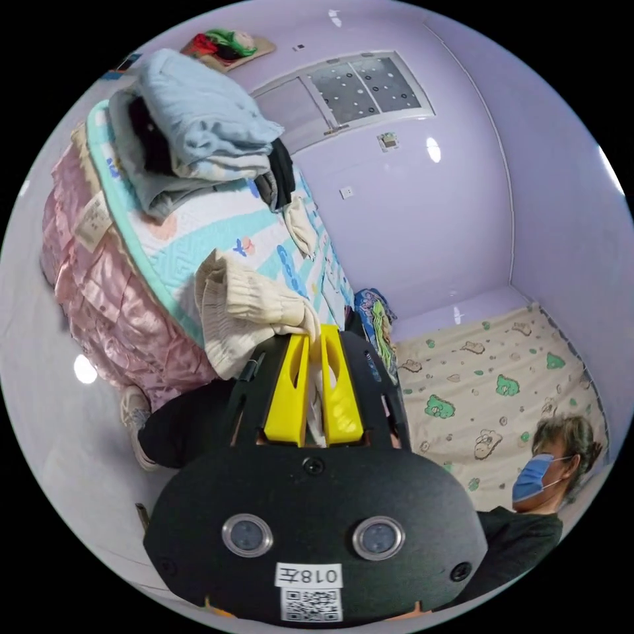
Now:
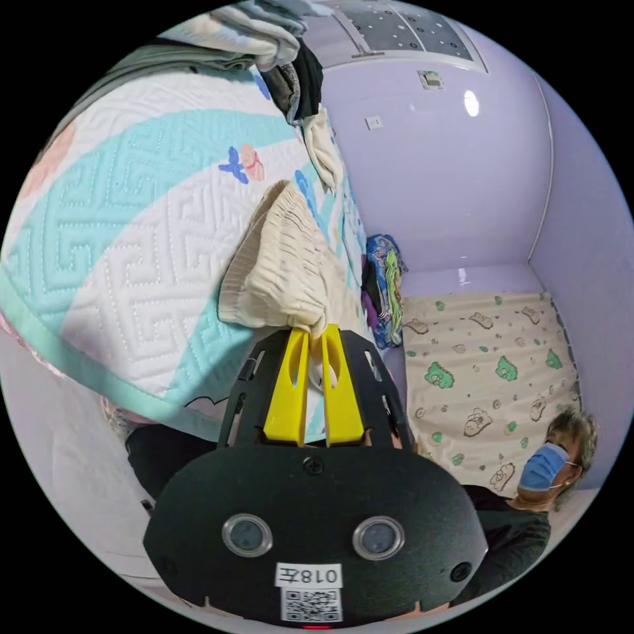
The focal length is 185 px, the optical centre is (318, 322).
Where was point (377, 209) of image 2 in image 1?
[360, 267]
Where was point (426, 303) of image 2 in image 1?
[418, 343]
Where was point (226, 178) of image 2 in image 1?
[236, 254]
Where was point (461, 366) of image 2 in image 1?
[459, 394]
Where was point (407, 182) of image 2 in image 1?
[381, 239]
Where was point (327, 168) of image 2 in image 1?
[303, 239]
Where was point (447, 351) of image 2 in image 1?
[443, 383]
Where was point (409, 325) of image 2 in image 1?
[403, 367]
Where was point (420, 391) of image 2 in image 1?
[422, 425]
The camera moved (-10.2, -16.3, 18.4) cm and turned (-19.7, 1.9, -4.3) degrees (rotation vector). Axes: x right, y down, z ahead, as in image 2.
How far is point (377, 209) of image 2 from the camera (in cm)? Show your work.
In image 1: (360, 267)
Lens distortion: too large to triangulate
Depth by eye ≈ 176.0 cm
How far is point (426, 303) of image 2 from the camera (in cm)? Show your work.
In image 1: (418, 343)
Lens distortion: too large to triangulate
Depth by eye ≈ 203.2 cm
